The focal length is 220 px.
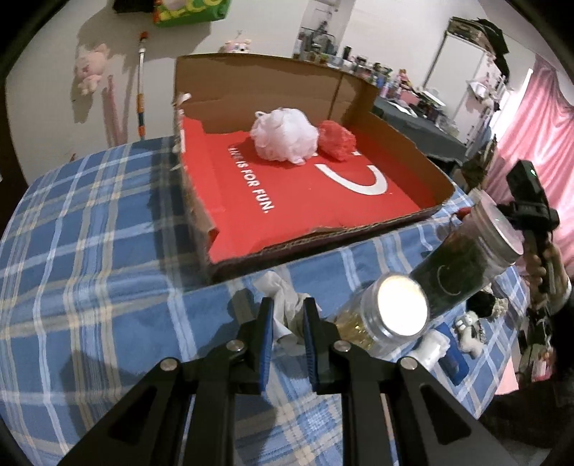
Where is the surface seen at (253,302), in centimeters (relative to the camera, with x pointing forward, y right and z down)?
(15.9, -2.5, 4.0)

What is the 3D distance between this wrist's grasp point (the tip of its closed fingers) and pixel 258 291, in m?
0.04

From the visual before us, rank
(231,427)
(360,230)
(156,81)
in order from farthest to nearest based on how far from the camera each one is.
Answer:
(156,81)
(360,230)
(231,427)

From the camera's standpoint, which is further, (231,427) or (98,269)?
(98,269)

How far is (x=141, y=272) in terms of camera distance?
15.2 centimetres

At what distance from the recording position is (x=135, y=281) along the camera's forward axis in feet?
0.48

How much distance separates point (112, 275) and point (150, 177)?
13.8 centimetres

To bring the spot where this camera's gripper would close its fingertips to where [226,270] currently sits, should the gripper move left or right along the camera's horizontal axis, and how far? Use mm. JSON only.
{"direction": "left", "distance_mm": 44}

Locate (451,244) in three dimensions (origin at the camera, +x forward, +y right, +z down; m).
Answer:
(0.139, 0.130, -0.004)

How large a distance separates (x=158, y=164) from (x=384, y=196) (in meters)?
0.32

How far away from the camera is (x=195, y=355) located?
12.9 cm

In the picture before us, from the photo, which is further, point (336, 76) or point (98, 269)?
point (336, 76)

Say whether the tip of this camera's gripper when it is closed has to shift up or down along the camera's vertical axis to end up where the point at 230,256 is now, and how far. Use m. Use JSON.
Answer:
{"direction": "up", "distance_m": 0.030}

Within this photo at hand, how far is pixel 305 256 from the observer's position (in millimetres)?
190

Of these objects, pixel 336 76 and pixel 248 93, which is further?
pixel 336 76

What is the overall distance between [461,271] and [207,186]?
0.765ft

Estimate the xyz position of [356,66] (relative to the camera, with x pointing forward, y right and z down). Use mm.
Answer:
(868, 384, -1022)

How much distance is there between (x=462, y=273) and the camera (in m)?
0.13

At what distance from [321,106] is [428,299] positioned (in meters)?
0.37

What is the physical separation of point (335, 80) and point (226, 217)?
32.7 cm

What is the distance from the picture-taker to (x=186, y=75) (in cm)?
20.6

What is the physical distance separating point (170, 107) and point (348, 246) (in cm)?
121.1

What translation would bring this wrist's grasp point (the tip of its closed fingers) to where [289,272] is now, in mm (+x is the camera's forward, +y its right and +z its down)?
(47, 2, -16)

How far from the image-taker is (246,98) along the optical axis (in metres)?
0.28

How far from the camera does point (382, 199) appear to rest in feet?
0.97

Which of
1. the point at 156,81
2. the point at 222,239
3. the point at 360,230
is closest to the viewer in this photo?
the point at 222,239

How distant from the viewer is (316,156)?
328 millimetres
